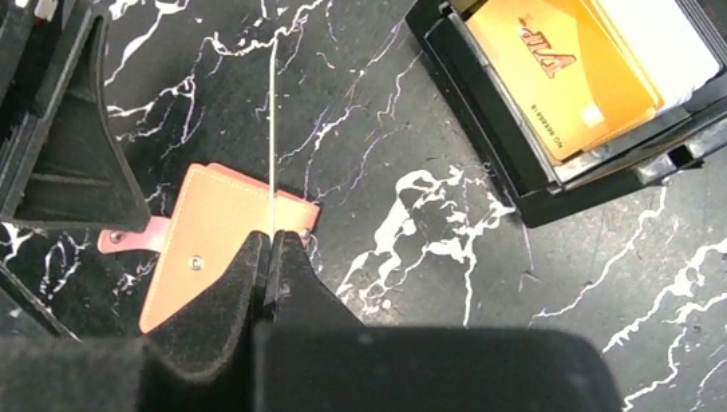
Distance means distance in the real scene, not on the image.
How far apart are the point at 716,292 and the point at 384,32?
0.208 meters

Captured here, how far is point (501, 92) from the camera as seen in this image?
0.880 feet

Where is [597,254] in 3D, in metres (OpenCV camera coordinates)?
(0.115, 0.024, 0.303)

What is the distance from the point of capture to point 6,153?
0.736 feet

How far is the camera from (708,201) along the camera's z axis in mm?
294

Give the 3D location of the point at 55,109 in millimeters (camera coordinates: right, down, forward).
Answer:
(-126, -39, 223)

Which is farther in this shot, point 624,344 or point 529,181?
point 624,344

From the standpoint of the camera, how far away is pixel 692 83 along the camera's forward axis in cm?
25.6

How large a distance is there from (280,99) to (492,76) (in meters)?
0.122

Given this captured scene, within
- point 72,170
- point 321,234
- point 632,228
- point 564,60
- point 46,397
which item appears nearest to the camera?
point 46,397

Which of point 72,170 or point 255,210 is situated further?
point 255,210

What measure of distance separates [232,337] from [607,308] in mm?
265

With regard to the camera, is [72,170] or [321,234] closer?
[72,170]

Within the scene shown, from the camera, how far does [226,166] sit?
0.336 metres

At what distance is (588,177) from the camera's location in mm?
263

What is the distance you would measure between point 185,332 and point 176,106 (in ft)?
0.942

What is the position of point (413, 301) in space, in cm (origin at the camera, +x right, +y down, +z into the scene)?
(2.6, 5.1, 31.8)

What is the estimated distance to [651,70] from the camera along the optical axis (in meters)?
0.258

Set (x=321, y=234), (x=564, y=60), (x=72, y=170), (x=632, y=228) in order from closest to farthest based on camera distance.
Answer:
(x=72, y=170)
(x=564, y=60)
(x=632, y=228)
(x=321, y=234)

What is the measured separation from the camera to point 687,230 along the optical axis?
0.296m

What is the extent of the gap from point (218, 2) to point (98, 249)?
171 millimetres

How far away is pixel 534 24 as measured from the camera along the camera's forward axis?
0.277 metres

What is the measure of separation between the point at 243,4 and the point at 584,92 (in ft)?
0.636
